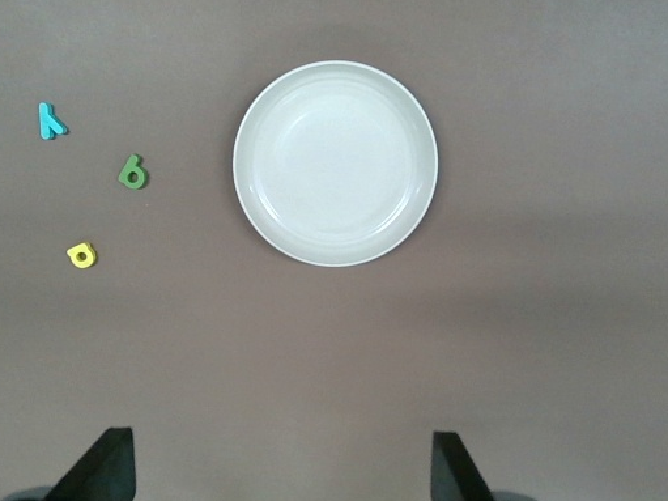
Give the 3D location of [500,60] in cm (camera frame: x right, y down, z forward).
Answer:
(15.9, -18.1, 48.9)

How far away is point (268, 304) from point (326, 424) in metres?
0.167

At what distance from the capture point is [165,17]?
1.553ft

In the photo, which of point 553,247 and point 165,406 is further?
point 165,406

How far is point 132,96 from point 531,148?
399mm

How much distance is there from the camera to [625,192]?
52.5cm

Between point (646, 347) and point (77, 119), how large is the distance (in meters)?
0.659

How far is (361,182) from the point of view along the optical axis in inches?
20.30

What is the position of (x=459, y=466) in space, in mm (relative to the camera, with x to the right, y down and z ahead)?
(31, 54, 125)

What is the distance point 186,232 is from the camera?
53.2 centimetres

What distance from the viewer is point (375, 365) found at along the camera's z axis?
0.577m

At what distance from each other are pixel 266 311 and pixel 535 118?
342 mm

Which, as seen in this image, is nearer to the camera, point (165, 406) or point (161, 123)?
point (161, 123)

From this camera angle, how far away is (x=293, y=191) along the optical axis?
1.693 ft

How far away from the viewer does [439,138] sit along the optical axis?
1.665ft

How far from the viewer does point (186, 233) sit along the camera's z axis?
1.746 feet

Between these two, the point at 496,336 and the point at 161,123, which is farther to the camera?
the point at 496,336

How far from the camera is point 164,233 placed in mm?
532

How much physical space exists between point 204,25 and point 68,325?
1.169ft

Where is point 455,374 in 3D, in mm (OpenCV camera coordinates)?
(139, 143, 581)

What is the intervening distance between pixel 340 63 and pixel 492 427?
1.457 feet
